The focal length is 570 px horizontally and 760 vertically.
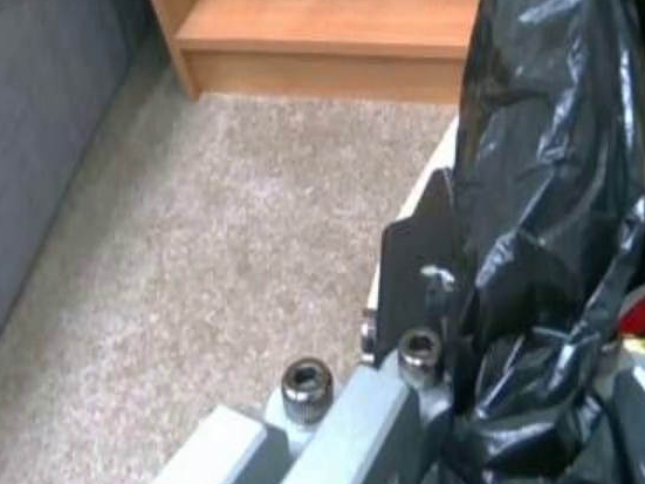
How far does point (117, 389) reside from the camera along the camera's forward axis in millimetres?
515

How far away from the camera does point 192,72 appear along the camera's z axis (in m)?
0.68

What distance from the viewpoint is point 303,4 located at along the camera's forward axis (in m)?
0.63

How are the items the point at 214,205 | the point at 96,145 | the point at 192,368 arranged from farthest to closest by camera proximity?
the point at 96,145
the point at 214,205
the point at 192,368

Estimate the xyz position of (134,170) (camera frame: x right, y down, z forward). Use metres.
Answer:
(-0.206, -0.060, 0.657)

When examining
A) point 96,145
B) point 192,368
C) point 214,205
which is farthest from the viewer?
point 96,145

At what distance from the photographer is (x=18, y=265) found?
585 millimetres

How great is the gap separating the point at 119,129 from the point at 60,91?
0.267 feet

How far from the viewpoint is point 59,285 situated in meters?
0.59

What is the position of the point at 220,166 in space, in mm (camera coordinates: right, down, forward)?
(-108, -62, 631)

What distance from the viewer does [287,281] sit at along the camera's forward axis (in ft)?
1.74

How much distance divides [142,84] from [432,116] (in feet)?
1.20

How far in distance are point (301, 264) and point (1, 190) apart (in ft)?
0.92

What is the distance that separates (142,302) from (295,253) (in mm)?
146

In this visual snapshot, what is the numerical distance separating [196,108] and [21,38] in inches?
7.34

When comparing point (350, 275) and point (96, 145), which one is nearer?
point (350, 275)

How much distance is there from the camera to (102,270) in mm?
588

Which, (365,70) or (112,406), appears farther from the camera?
(365,70)

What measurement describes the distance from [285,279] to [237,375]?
7.9 centimetres

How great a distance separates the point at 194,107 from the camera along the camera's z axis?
0.69 meters

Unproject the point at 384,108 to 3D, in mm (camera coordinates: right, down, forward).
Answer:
(69, -111, 623)

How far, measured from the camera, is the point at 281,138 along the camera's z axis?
0.64 meters

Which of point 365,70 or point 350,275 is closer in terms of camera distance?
point 350,275
